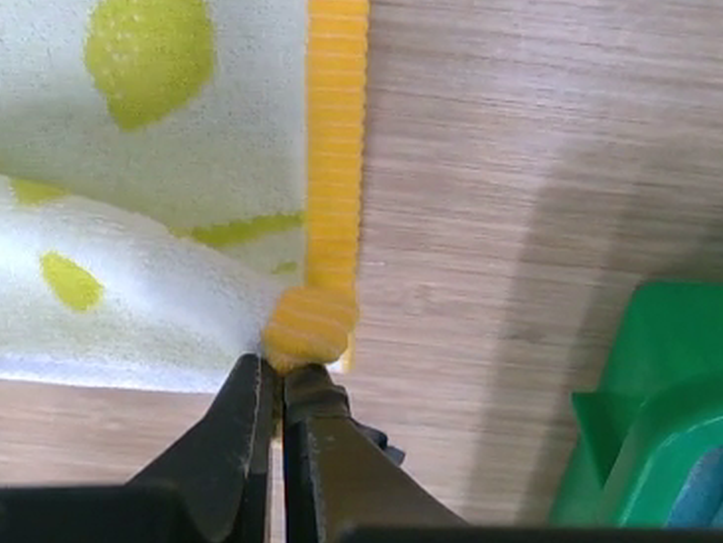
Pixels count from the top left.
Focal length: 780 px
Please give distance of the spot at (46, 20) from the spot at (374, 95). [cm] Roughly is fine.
about 8 cm
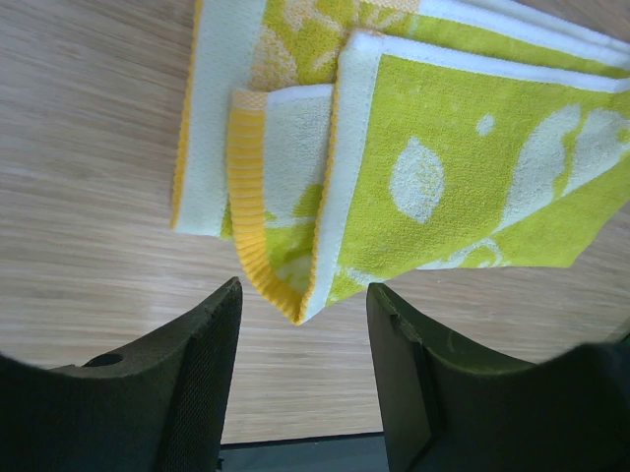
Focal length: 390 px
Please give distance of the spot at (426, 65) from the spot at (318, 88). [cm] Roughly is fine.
about 5 cm
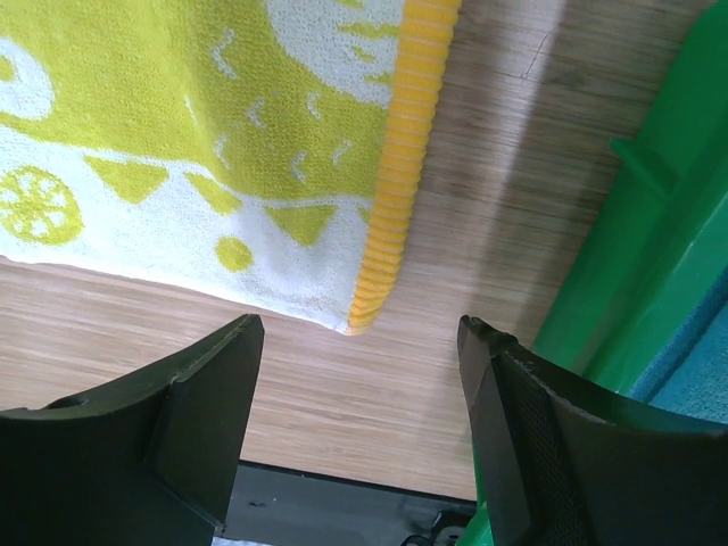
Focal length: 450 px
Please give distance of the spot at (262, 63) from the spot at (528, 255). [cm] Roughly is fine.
about 11 cm
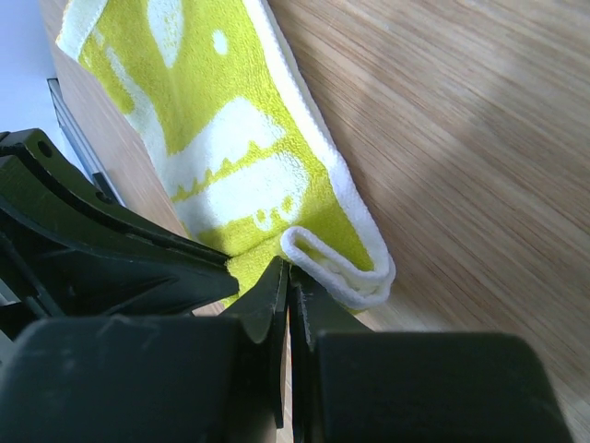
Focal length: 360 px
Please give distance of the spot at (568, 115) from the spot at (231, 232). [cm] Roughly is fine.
about 14 cm
